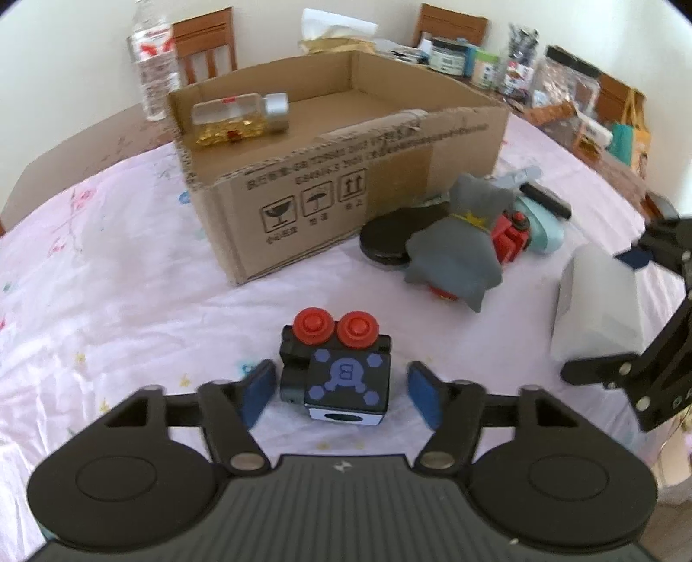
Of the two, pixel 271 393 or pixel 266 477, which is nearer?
pixel 266 477

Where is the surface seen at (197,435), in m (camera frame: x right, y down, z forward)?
(-0.072, 0.072, 0.136)

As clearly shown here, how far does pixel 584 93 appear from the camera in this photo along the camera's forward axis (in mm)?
287

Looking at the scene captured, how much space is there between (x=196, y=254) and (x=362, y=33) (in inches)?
19.45

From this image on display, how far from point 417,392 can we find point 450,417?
5.2cm

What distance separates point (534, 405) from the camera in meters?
0.078

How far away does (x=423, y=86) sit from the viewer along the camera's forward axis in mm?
286

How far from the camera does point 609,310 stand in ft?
0.457

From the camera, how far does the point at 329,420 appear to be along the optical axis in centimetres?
14.0

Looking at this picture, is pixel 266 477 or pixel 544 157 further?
pixel 544 157

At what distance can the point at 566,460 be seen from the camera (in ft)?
0.163

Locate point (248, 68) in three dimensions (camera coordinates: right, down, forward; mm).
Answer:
(-109, -257, 297)

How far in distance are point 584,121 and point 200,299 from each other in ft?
1.724

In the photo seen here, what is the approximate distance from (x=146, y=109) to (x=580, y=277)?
56.2cm

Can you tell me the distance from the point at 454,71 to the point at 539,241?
19.03 inches

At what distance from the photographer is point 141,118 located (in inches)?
15.70

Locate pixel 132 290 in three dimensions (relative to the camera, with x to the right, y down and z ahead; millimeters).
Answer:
(-144, 0, 188)

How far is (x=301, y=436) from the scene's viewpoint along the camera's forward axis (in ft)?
0.469

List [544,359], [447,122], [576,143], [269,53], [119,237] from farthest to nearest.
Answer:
[269,53] → [576,143] → [119,237] → [447,122] → [544,359]

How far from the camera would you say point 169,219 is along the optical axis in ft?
0.766

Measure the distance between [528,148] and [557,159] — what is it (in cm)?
4.4

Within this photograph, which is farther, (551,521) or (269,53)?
(269,53)

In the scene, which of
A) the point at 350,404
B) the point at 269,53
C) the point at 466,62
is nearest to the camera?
the point at 350,404
